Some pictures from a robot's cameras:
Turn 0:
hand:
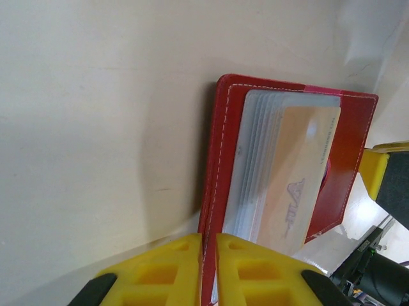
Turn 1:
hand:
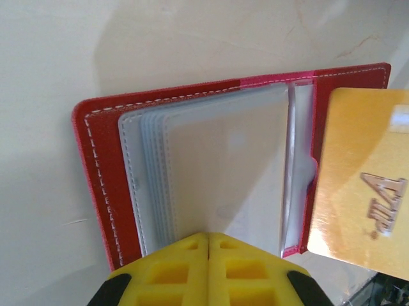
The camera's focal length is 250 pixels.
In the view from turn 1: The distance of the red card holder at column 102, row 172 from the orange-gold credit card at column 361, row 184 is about 10.7 cm.
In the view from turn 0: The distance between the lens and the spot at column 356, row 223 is 31.2 cm.
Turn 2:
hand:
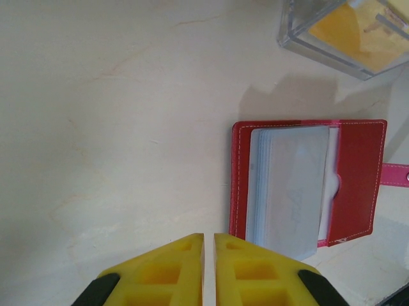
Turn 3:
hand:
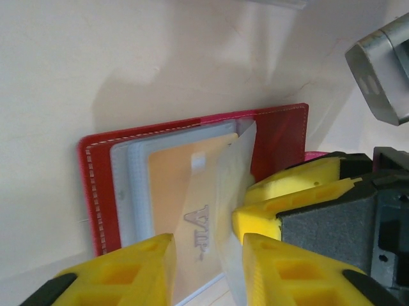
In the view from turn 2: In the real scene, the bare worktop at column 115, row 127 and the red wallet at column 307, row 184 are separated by 12.6 cm, point to point.
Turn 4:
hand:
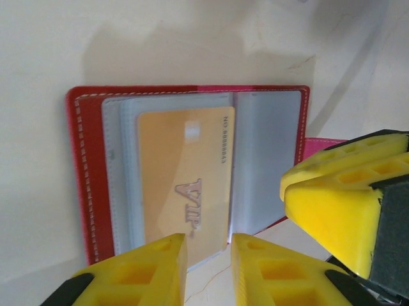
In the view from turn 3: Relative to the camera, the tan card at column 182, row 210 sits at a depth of 11.9 cm.
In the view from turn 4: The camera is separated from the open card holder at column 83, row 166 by 9.2 cm.
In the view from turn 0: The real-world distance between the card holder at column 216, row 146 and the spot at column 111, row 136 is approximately 3.3 cm.
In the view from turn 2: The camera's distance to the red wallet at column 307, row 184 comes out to 16.8 cm.
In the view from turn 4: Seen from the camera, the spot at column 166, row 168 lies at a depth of 11.0 cm.
